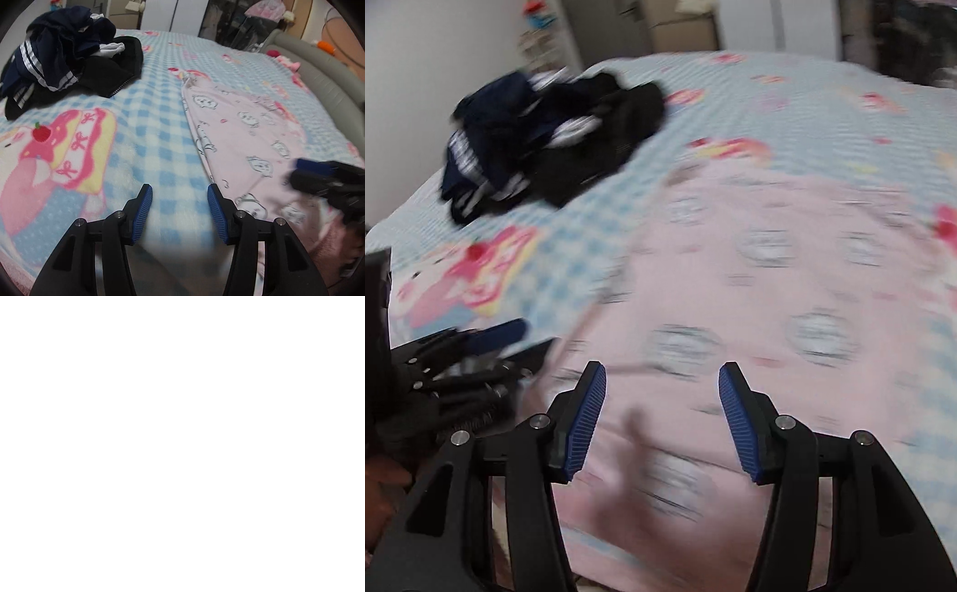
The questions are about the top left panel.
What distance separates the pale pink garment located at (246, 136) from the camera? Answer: 19.4 centimetres
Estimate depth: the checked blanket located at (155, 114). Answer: 18.2 centimetres
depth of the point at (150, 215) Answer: 10.2 centimetres
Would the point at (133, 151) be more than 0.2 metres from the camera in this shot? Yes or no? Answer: no
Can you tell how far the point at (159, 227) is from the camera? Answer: 9.7 centimetres
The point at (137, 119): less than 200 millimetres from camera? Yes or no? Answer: yes
